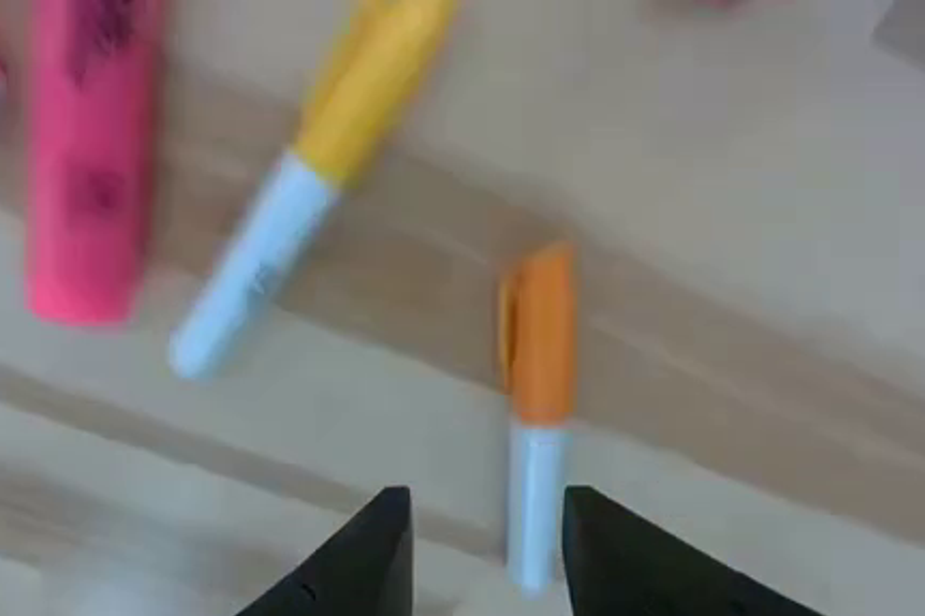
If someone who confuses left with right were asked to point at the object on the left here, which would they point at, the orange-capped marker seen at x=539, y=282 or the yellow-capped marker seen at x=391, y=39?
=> The orange-capped marker.
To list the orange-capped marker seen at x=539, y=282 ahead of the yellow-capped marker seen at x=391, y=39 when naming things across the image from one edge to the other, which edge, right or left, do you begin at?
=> Right.
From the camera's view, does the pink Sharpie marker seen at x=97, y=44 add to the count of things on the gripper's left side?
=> Yes.
